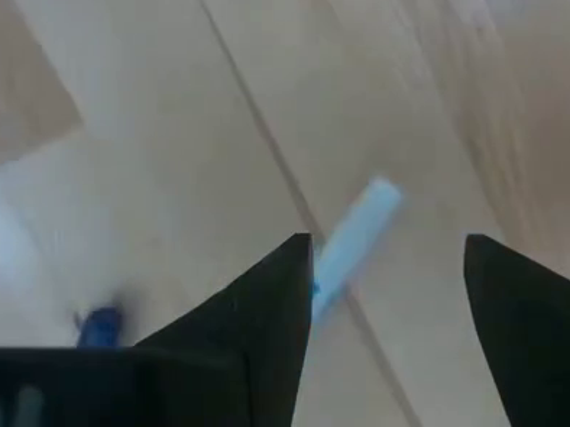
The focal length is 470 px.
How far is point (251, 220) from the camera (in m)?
0.129
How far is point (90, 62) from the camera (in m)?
0.122
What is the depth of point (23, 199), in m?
0.130
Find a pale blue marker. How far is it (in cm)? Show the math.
Position in the image: (350, 242)
Endpoints: (330, 236), (364, 260)
Apparent size = √((364 - 330)² + (260 - 236)²) = 42 px
Real size ≈ 1.2 cm
Distance from the camera = focal length × real size / apparent size = 470 × 1.2 / 42 = 13.4 cm
